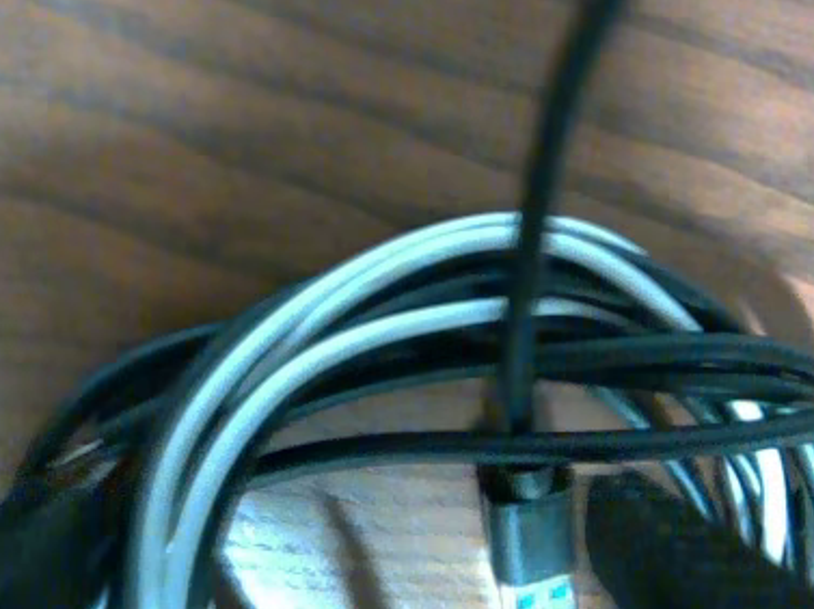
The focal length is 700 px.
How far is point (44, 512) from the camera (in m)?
0.088
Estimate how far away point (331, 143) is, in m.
0.105
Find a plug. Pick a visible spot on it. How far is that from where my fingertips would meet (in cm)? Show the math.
Where the fingertips would meet: at (322, 517), depth ≈ 9.5 cm
Plug: at (527, 493), depth ≈ 10.4 cm
Forward = object depth − fingertip depth = 10.4 − 9.5 = 0.9 cm
Right of the fingertips ≈ 3.0 cm
Down from the fingertips ≈ 0.0 cm
Distance = √(forward² + right² + down²) = √(0.9² + 3.0² + 0.0²) = 3.1 cm
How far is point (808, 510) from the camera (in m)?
0.110
